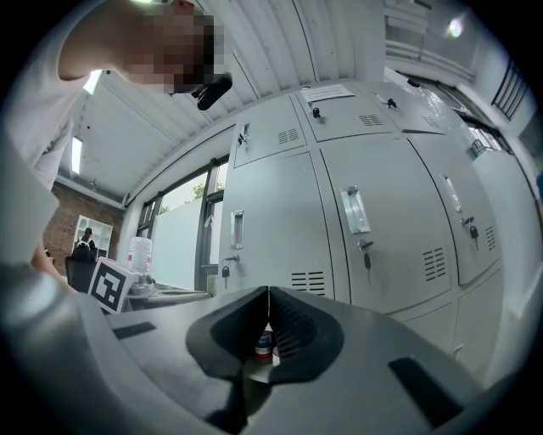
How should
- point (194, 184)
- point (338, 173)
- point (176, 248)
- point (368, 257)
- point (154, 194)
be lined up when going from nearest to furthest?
1. point (368, 257)
2. point (338, 173)
3. point (176, 248)
4. point (194, 184)
5. point (154, 194)

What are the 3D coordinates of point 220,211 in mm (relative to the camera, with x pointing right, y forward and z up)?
(-582, 1394, 113)

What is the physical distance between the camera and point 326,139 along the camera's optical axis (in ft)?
1.053

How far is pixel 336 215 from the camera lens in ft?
0.834

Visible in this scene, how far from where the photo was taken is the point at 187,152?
5.284ft

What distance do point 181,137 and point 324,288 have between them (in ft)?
7.923

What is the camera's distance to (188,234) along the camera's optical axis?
149.0 centimetres

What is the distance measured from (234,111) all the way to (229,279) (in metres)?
1.852

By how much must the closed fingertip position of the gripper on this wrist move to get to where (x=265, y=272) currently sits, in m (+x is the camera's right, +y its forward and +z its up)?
(-0.007, 0.168, -0.061)

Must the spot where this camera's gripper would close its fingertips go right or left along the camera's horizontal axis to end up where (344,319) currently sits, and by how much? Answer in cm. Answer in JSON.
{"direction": "right", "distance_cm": 4.4}

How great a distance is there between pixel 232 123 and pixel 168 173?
148.4 cm

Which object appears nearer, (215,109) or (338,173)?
(338,173)

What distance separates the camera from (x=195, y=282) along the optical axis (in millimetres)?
1164

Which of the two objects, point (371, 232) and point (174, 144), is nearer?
point (371, 232)

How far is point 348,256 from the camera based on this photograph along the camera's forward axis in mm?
221

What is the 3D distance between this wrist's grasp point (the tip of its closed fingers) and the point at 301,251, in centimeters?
16.9

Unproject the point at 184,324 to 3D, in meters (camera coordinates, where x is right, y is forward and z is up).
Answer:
(-0.040, 0.042, -0.047)

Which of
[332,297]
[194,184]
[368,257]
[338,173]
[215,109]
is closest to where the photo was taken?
[368,257]

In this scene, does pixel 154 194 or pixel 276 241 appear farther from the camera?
pixel 154 194

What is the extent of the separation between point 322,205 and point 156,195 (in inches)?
136.29

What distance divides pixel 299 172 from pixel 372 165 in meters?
0.189

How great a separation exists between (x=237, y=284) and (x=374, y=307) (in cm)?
29.7

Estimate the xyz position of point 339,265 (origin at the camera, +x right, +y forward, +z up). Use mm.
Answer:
(133, 225, -86)

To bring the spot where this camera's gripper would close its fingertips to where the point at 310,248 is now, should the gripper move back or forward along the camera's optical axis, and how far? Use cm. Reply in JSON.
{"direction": "forward", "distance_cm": 14.8}

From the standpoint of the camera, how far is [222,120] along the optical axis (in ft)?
4.319

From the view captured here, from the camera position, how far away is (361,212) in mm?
231

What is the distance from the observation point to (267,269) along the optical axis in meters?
0.274
